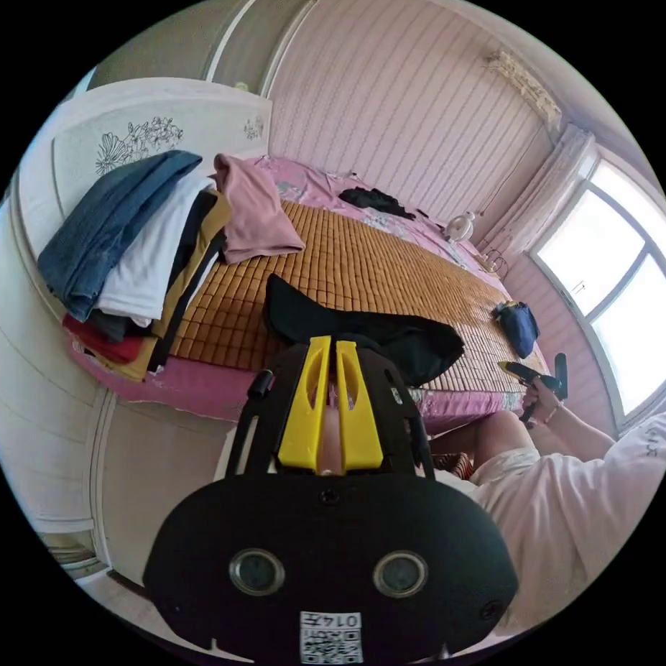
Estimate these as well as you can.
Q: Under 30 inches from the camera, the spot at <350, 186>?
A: no
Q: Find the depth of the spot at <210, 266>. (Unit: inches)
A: approximately 17.1 inches
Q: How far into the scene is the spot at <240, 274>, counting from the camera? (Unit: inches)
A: approximately 19.0 inches
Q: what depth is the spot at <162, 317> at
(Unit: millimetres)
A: approximately 262 millimetres
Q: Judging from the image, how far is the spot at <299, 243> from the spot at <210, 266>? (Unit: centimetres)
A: approximately 26.6 centimetres
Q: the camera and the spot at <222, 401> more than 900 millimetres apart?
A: no
